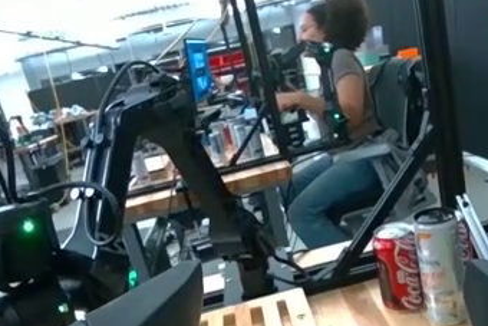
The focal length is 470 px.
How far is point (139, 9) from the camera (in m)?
4.819
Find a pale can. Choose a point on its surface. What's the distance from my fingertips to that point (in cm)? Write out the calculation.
Where the fingertips would meet: pixel (338, 283), depth ≈ 11.0 cm
Pale can: pixel (441, 263), depth ≈ 61.8 cm
Forward = object depth - fingertip depth = 61.8 - 11.0 = 50.8 cm
Right of the fingertips ≈ 18.4 cm
Down from the fingertips ≈ 6.2 cm
Distance = sqrt(forward^2 + right^2 + down^2) = sqrt(50.8^2 + 18.4^2 + 6.2^2) = 54.4 cm
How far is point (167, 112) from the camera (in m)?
0.593
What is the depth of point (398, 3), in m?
3.705
